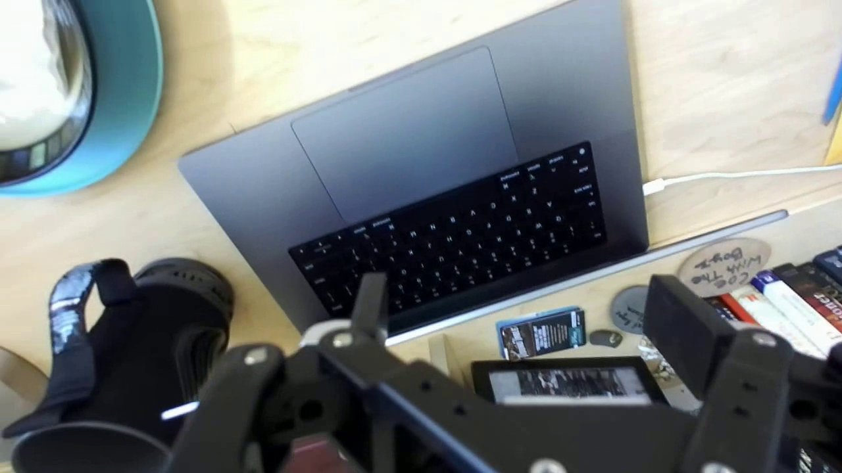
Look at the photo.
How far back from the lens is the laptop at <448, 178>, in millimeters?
414 millimeters.
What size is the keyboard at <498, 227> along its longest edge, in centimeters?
27.9 centimeters.
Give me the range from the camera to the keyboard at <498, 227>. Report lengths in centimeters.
44.4 centimeters.
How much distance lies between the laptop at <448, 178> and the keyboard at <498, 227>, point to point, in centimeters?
7.0 centimeters.
